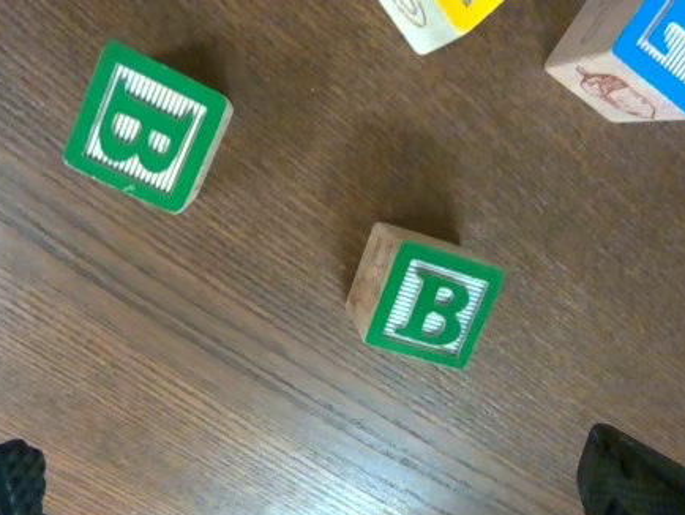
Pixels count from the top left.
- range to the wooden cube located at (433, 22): 0.127 m
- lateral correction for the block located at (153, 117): left
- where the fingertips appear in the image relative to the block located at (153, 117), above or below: below
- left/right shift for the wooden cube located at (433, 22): right by 0.035 m
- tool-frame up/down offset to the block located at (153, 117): up by 0.055 m
